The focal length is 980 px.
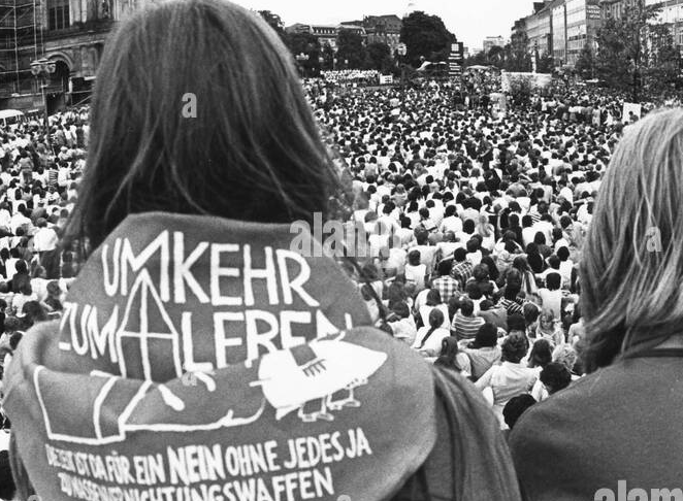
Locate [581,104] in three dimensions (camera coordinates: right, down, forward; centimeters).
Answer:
(761, -462, 3120)

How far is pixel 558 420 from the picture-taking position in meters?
1.54

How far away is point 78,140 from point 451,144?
899 cm

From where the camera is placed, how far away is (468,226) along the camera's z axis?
11.9 metres

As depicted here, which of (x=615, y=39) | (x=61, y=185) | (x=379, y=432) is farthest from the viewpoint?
(x=615, y=39)

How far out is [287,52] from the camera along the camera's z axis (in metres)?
1.47

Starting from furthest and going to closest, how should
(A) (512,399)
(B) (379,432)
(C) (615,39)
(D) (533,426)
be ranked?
1. (C) (615,39)
2. (A) (512,399)
3. (D) (533,426)
4. (B) (379,432)

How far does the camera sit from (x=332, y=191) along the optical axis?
1.46 metres

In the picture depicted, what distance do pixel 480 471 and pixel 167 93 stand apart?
2.26 ft

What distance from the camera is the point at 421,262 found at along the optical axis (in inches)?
403

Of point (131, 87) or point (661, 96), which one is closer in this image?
point (131, 87)

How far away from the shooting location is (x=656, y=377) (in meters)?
1.54

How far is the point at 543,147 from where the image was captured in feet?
71.9

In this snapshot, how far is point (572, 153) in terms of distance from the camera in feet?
66.6

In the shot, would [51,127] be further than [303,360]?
Yes

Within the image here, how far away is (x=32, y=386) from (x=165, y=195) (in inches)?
13.2

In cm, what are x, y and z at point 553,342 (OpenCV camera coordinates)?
(159, 69, 731)

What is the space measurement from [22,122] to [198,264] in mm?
20345

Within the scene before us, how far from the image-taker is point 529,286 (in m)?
9.81

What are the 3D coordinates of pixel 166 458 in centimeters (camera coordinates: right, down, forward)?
(-23, 28, 130)

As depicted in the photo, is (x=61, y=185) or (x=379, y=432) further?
(x=61, y=185)

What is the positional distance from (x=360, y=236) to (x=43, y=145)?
17751mm

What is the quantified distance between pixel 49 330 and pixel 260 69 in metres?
0.53
